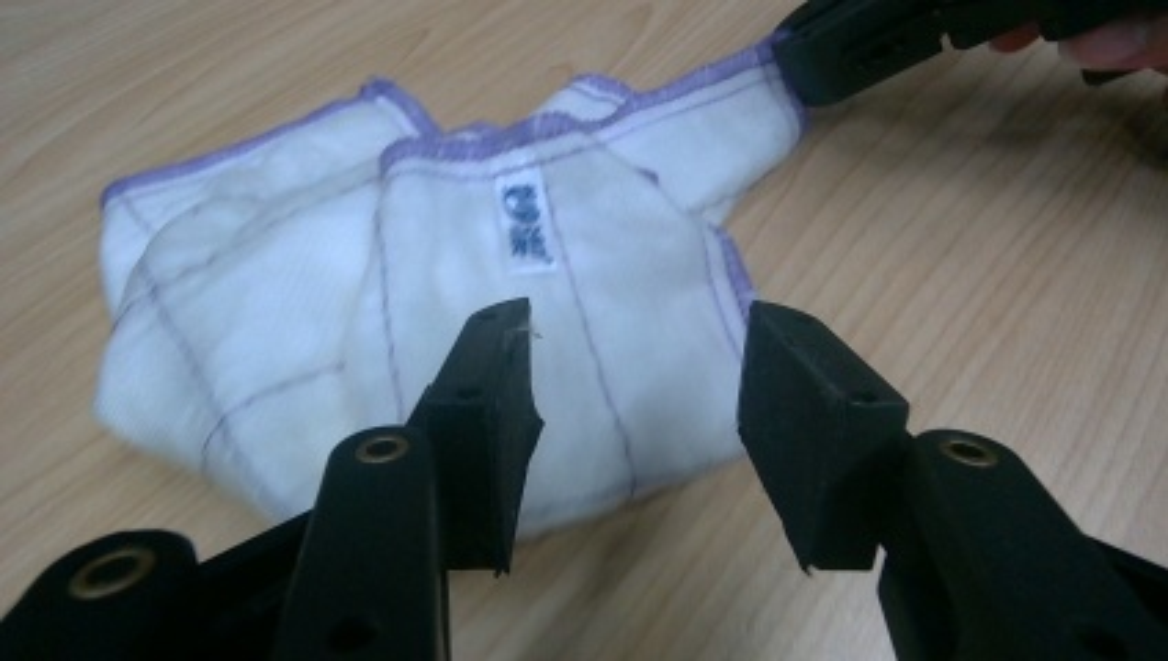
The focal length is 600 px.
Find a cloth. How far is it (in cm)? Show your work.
Location: (309, 252)
Edge pixels: (110, 342), (748, 279)
Size in pixels = sqrt((748 - 110)^2 + (342 - 279)^2) = 641 px
Actual size ≈ 15.9 cm
Depth = focal length * actual size / size in pixels = 600 * 15.9 / 641 = 14.9 cm
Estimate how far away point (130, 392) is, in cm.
14.0
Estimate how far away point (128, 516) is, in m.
0.15
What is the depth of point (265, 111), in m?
0.23
